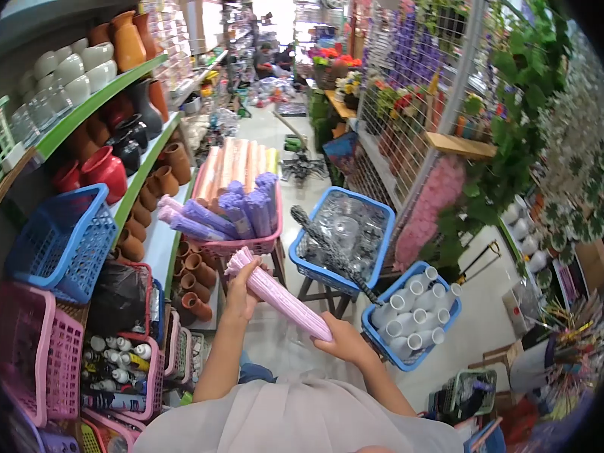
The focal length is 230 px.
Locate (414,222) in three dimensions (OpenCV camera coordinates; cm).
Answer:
(47.5, -1.5, 89.7)

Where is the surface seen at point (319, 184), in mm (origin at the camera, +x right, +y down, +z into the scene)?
(165, -386, 2113)

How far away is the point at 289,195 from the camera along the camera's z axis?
6.955 ft

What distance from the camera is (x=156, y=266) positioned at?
0.86 m

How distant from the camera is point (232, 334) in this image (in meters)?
0.37

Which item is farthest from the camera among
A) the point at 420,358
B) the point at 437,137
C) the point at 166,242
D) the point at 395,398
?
the point at 166,242

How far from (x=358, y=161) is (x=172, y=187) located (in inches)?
48.49

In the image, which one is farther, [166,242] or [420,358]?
[166,242]

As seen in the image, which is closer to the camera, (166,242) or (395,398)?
(395,398)

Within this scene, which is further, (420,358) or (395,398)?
(420,358)

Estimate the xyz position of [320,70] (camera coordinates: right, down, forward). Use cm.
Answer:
(21.8, -154.0, 191.5)

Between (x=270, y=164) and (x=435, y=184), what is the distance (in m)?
0.64

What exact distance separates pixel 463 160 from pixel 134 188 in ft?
3.77

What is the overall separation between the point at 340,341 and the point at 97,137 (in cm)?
101.4

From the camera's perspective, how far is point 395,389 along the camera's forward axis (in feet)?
1.12

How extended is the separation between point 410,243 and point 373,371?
2.335 feet

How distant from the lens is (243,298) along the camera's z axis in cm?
38.6

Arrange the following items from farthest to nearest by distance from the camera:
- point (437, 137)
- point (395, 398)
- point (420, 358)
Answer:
point (420, 358) > point (437, 137) > point (395, 398)

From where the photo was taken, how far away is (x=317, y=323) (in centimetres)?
42.7

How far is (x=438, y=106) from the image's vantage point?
2.224 ft

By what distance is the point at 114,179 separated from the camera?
515 mm

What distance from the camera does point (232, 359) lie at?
0.36m

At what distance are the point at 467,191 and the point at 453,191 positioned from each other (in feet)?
0.21
